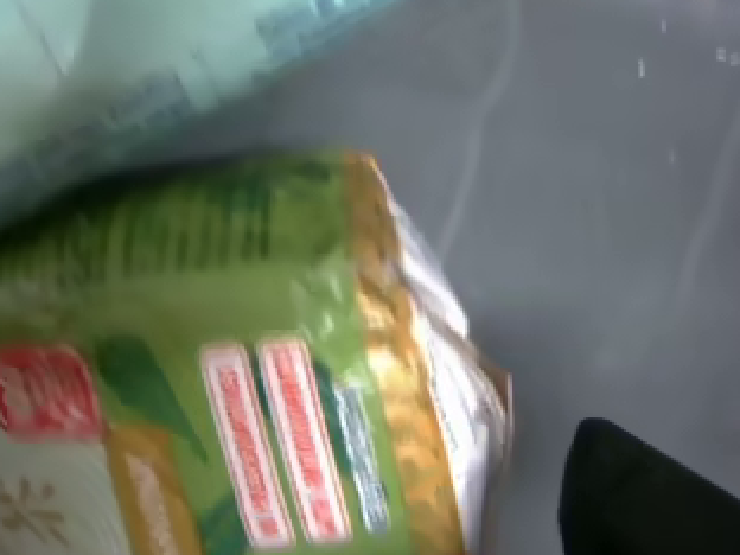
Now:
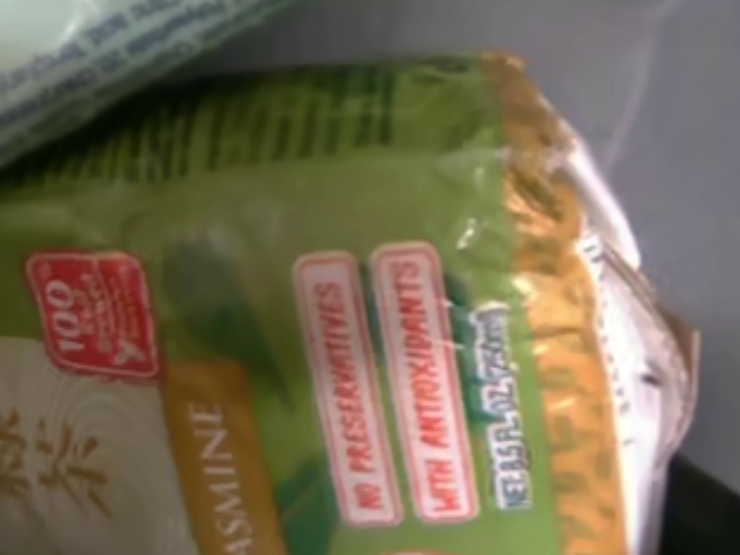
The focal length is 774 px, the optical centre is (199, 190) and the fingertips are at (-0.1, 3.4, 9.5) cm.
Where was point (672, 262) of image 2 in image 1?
[502, 297]
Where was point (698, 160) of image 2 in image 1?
[519, 219]
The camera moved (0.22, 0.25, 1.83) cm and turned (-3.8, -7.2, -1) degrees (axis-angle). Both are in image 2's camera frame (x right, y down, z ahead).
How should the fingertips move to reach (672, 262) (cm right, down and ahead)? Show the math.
Same point in image 1: (502, 297)
Lens distortion: small
Without the rotation = (502, 297) rotated by (3.8, 7.2, 1) degrees = (616, 256)
Parallax in x = 616 - 672 = -56 px
Pixels from centre = 616 - 199 = 417 px
Depth = (focal length * move right - pixels from centre * move ahead) / parallax = (774 * 0.22 - 417 * 1.83) / (-56) = (170.28 - 763.11) / (-56) = -592.83 / (-56) = 10.6 cm
Right of the camera = (x - centre x) * depth / focal length = (672 - 199) * 10.6 / 774 = 6.5 cm
Down from the camera = (y - centre y) * depth / focal length = (262 - 190) * 10.6 / 774 = 1.0 cm
From the fingertips = (right, down, depth) - fingertips = (6.5, 1.0, 10.6) - (-0.1, 3.4, 9.5) = (6.6, -2.4, 1.1) cm
Between the fingers? no
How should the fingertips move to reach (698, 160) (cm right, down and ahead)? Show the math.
Same point in image 1: (519, 219)
Lens distortion: small
Without the rotation = (519, 219) rotated by (3.8, 7.2, 1) degrees = (639, 175)
Parallax in x = 639 - 698 = -59 px
Pixels from centre = 639 - 199 = 440 px
Depth = (focal length * move right - pixels from centre * move ahead) / parallax = (774 * 0.22 - 440 * 1.83) / (-59) = (170.28 - 805.2) / (-59) = -634.92 / (-59) = 10.8 cm
Right of the camera = (x - centre x) * depth / focal length = (698 - 199) * 10.8 / 774 = 7.0 cm
Down from the camera = (y - centre y) * depth / focal length = (160 - 190) * 10.8 / 774 = -0.4 cm
From the fingertips = (right, down, depth) - fingertips = (7.0, -0.4, 10.8) - (-0.1, 3.4, 9.5) = (7.1, -3.8, 1.3) cm
Between the fingers? no
